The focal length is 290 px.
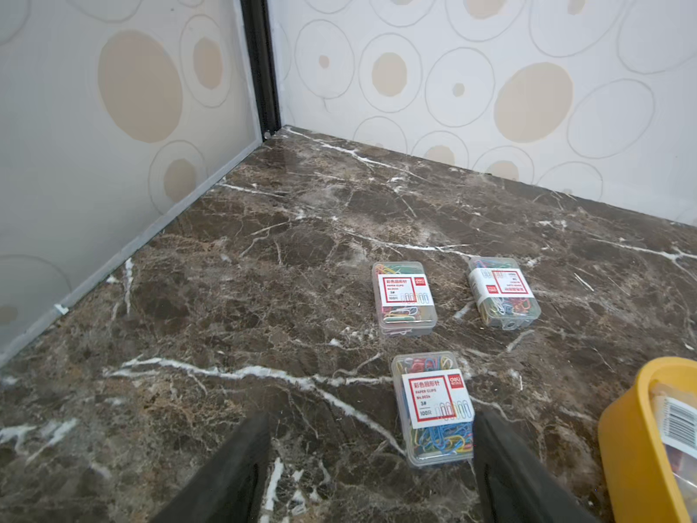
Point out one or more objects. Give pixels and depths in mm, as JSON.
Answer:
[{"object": "table", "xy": [225, 294], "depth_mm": 289}]

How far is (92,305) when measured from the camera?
0.276 meters

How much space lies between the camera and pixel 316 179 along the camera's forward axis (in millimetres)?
429

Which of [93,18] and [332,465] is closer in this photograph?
[332,465]

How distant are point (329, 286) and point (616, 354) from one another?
28.5 centimetres

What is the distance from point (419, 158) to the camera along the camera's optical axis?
1.598 feet

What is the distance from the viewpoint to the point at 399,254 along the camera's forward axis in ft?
1.101

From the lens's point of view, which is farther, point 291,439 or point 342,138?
point 342,138

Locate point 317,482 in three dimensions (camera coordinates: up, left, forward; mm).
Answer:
(-136, 20, 194)

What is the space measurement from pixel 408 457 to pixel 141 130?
1.398 feet

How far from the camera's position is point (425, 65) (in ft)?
1.444

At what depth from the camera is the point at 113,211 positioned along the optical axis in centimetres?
35.5

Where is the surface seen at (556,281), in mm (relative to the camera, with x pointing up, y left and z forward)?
(-22, -241, 320)

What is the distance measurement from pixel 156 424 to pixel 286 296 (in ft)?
0.425

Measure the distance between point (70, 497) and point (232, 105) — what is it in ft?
1.579

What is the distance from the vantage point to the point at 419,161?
481mm

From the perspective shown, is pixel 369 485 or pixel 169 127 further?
pixel 169 127

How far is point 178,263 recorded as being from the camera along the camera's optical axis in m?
0.313
